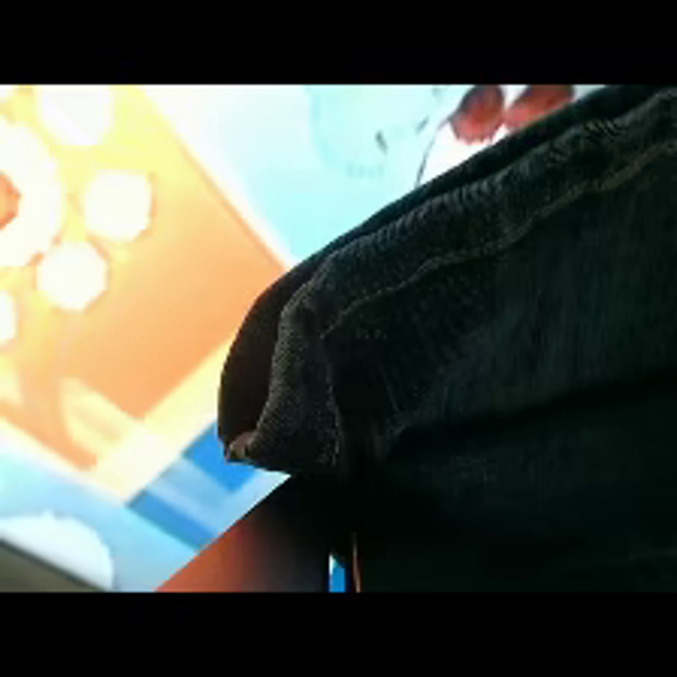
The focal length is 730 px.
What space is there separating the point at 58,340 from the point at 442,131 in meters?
0.107

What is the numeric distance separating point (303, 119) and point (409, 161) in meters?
0.032

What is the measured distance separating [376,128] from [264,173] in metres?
0.031

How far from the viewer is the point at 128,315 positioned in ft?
0.563

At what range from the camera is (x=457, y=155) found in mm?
190

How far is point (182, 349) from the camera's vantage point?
7.21 inches

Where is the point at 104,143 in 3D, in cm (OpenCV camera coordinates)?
(-4.3, -4.3, 14.9)

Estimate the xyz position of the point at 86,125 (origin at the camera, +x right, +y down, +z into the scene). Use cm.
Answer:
(-4.6, -4.5, 14.5)

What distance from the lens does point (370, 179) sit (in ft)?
0.599

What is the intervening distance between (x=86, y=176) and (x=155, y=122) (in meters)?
0.018

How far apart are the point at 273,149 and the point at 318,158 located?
0.013m

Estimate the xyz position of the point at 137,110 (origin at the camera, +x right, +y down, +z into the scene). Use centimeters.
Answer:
(-3.6, -4.9, 14.8)

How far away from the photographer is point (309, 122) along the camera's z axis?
169 millimetres

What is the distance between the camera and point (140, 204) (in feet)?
0.521

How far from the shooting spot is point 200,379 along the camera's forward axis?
0.625ft

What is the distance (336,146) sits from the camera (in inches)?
6.91

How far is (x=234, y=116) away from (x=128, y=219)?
0.032 metres

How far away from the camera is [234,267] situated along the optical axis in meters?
0.178
